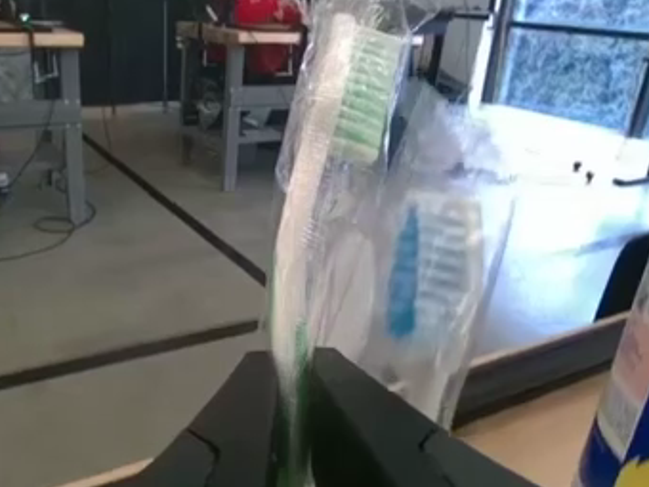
point (581, 386) distance from lens	0.38 meters.
estimated depth of point (527, 373)	0.37 meters.
farther one between point (42, 319) and point (168, 480)	Point (42, 319).
